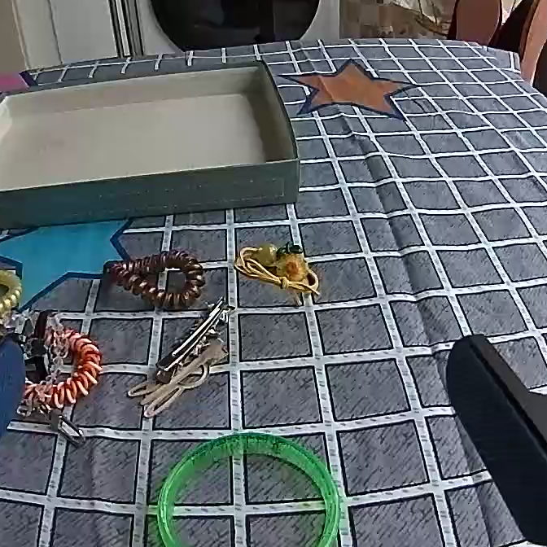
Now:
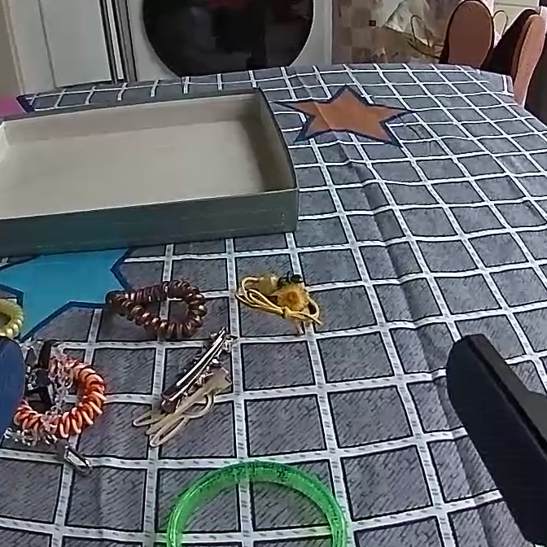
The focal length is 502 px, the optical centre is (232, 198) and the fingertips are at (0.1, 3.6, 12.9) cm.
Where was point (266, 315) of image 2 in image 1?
[264, 286]
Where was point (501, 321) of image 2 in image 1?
[503, 295]
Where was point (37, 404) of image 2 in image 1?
[32, 375]
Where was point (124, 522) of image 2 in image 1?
[117, 494]
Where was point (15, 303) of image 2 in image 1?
[13, 274]
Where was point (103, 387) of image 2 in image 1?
[99, 357]
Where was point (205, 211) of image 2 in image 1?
[206, 181]
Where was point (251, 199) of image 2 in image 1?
[252, 169]
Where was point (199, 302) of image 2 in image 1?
[197, 272]
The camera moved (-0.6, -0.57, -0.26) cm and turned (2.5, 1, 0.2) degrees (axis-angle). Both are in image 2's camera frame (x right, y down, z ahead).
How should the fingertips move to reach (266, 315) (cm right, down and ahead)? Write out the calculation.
Same point in image 1: (264, 286)
Lens distortion: small
Without the rotation = (264, 286) rotated by (-2.5, -1, -0.2) degrees = (256, 309)
Parallax in x = 256 - 266 = -10 px
Pixels from centre = 256 - 232 = 24 px
Depth = (focal length × move right - pixels from centre × move ahead) / parallax = (502 × (-0.6) - 24 × (-0.26)) / (-10) = (-301.2 - (-6.24)) / (-10) = -294.96 / (-10) = 29.5 cm
Right of the camera = (x - centre x) × depth / focal length = (266 - 232) × 29.5 / 502 = 2.0 cm
Down from the camera = (y - centre y) × depth / focal length = (315 - 198) × 29.5 / 502 = 6.9 cm
Offset = (right, down, depth) - fingertips = (2.0, 6.9, 29.5) - (0.1, 3.6, 12.9) = (1.9, 3.3, 16.6) cm
Between the fingers? no
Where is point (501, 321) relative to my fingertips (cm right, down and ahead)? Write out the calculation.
Same point in image 1: (503, 295)
Lens distortion: too large to triangulate
Depth by eye ≈ 27.3 cm
Right of the camera ≈ 16.8 cm
Down from the camera ≈ 7.6 cm
Offset = (right, down, depth) - fingertips = (16.8, 7.6, 27.3) - (0.1, 3.6, 12.9) = (16.7, 4.0, 14.4) cm
Between the fingers? no
